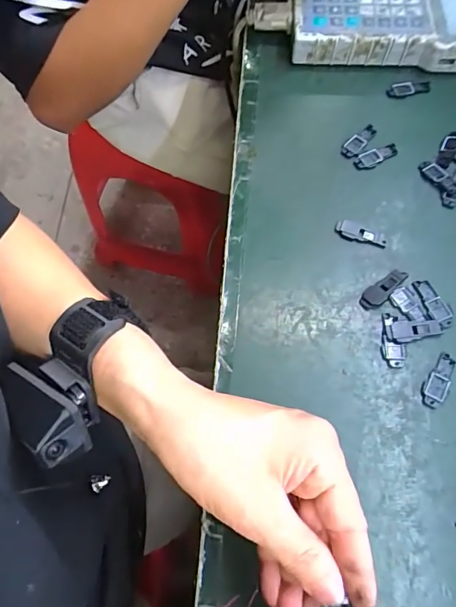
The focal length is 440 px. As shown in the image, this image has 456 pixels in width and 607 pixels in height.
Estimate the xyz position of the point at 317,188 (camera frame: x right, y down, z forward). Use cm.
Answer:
(7.6, -9.7, 37.4)

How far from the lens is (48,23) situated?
1.345 ft

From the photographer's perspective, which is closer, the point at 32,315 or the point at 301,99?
the point at 32,315

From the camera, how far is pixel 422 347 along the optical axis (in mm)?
318

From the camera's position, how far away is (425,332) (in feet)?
1.05

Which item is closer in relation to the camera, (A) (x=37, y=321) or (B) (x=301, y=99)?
(A) (x=37, y=321)

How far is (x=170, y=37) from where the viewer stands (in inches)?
23.15

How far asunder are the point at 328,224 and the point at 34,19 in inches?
12.97

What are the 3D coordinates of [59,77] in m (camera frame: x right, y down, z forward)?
(-0.165, -0.222, 0.436)

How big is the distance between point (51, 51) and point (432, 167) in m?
0.36

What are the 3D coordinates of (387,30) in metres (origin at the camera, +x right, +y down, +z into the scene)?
(0.144, -0.247, 0.401)

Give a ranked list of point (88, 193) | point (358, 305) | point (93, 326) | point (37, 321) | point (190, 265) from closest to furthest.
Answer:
point (93, 326) < point (37, 321) < point (358, 305) < point (88, 193) < point (190, 265)

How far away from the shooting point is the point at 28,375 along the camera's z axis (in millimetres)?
256

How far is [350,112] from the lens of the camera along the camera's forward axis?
397mm

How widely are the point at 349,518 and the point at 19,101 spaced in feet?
4.67

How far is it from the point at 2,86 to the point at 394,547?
1.46m

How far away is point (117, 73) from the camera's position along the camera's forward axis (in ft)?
1.40

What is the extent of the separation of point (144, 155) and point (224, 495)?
0.60 metres

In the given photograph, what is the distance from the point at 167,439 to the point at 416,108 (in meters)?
0.37

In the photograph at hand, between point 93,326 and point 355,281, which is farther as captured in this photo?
point 355,281

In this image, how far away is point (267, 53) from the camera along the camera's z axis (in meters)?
0.44

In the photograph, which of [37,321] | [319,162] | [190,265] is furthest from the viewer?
[190,265]

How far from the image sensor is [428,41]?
400 mm
